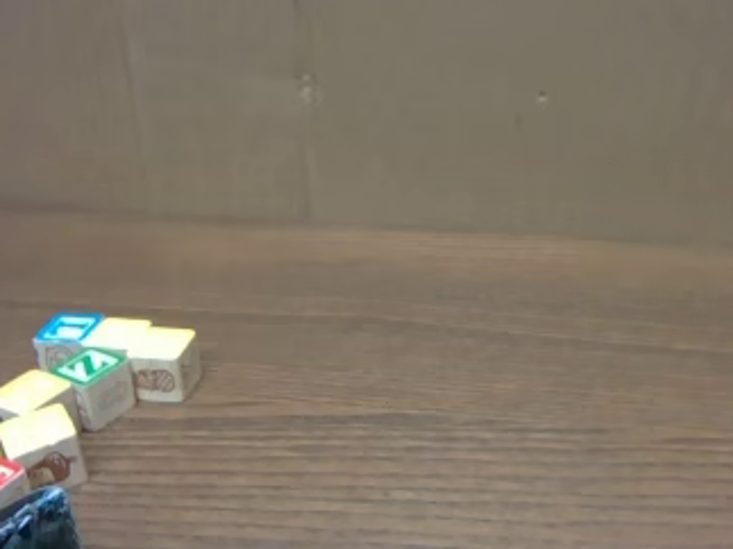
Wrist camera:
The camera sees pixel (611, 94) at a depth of 0.56 m.
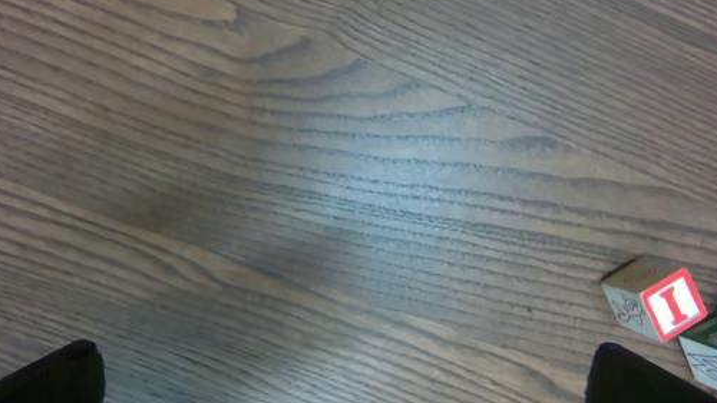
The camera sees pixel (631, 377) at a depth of 0.08 m.
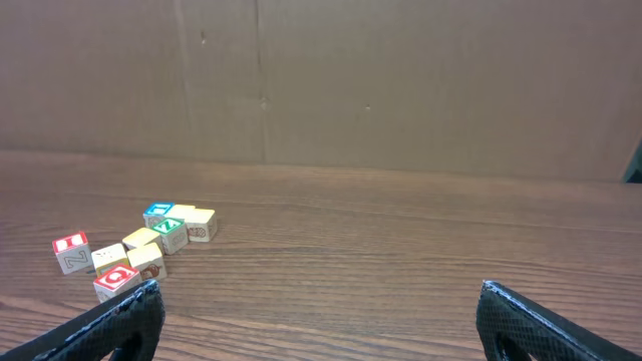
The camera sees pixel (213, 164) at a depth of 0.65 m.
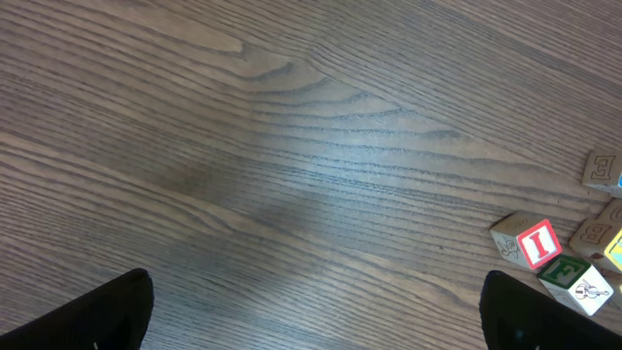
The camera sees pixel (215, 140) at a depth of 0.24 m.
